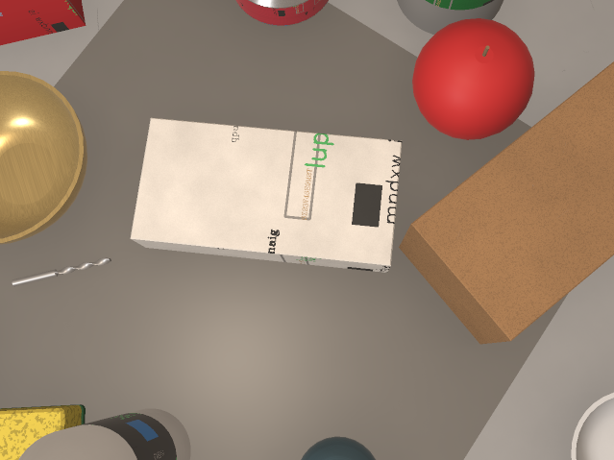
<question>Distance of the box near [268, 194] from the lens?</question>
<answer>0.447 m</answer>
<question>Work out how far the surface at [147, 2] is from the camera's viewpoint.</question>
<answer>0.523 m</answer>
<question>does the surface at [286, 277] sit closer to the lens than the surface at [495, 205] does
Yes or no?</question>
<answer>no</answer>
